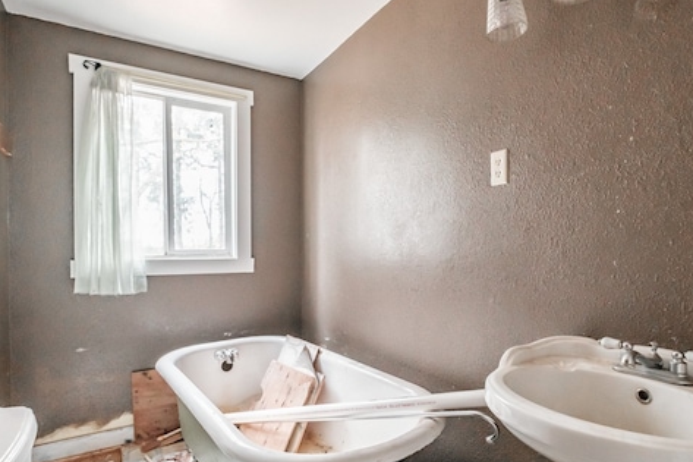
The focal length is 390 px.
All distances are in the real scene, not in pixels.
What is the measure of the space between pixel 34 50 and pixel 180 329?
171 centimetres

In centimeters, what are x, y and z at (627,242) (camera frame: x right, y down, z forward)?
(76, 3, 100)

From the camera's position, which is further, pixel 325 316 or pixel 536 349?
pixel 325 316

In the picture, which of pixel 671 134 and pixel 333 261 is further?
pixel 333 261

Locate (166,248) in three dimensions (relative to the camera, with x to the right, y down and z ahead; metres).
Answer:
(-1.12, 0.12, 2.54)

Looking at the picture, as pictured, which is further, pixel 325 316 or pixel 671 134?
pixel 325 316

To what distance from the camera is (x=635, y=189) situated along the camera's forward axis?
992mm

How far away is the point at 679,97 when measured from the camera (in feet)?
3.01

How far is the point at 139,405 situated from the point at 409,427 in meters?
1.77

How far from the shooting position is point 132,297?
94.0 inches

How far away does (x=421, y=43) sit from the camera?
1773mm

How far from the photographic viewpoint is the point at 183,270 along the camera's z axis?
2.50 meters

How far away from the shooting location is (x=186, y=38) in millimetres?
2433

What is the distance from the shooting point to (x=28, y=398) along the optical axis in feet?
7.09

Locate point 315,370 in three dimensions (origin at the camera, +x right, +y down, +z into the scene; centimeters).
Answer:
(-16, 74, 205)

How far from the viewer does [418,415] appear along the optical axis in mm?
1205

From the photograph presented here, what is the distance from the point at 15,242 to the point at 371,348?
1.94 meters

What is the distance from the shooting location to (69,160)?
2299 mm

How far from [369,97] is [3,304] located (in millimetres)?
2122

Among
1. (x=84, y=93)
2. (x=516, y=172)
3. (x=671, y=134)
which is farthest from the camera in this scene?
(x=84, y=93)

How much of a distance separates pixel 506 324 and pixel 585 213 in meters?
0.46

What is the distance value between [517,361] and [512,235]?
0.49 m

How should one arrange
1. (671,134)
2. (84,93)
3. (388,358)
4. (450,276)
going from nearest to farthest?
1. (671,134)
2. (450,276)
3. (388,358)
4. (84,93)
